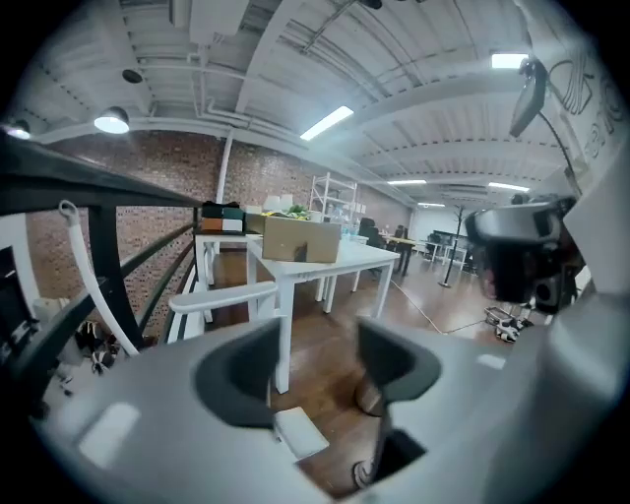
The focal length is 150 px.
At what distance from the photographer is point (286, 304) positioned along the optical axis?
18.70 inches

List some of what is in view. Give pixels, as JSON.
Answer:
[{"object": "cardboard box", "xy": [301, 239]}]

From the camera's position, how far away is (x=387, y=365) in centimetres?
6.3

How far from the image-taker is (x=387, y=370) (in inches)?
2.45
